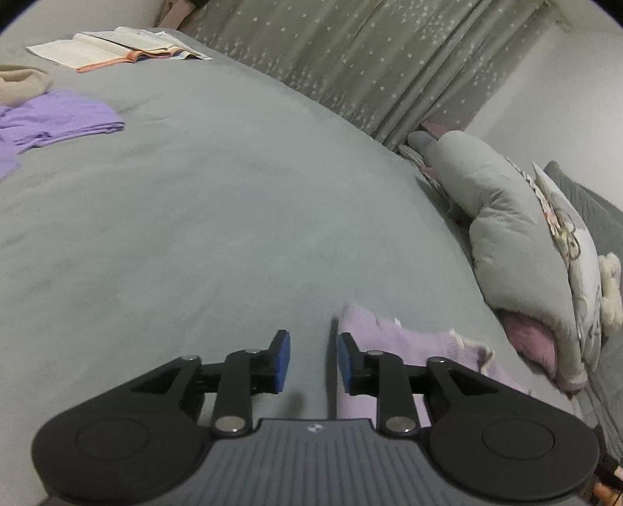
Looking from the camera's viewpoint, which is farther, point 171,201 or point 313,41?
point 313,41

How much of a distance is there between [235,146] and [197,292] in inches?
11.22

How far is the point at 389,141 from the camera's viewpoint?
2048 mm

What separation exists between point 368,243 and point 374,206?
0.511 feet

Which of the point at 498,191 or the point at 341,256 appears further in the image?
the point at 498,191

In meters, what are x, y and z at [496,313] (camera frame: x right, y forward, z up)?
(0.432, 0.584, -0.102)

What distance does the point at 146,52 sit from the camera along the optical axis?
509mm

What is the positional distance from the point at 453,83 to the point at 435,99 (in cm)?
22.4

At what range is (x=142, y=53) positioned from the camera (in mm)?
491

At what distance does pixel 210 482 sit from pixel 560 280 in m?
0.757

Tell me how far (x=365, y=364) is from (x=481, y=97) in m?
2.570

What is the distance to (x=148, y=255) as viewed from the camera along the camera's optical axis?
198 millimetres

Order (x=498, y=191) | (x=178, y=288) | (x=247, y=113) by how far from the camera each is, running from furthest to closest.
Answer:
(x=498, y=191)
(x=247, y=113)
(x=178, y=288)

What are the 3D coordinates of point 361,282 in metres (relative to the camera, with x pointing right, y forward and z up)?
(0.056, 0.337, -0.015)

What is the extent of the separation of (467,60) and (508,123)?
61.8 centimetres

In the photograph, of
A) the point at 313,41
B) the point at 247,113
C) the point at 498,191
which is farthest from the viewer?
the point at 313,41

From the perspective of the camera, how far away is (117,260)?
0.178m

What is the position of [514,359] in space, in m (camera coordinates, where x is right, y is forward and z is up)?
(0.413, 0.475, -0.184)

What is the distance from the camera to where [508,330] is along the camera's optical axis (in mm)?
550

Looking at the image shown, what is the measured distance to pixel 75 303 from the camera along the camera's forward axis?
0.138 m

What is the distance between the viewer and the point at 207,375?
89 millimetres

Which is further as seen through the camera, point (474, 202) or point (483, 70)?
point (483, 70)

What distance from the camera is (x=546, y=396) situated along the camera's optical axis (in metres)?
0.461
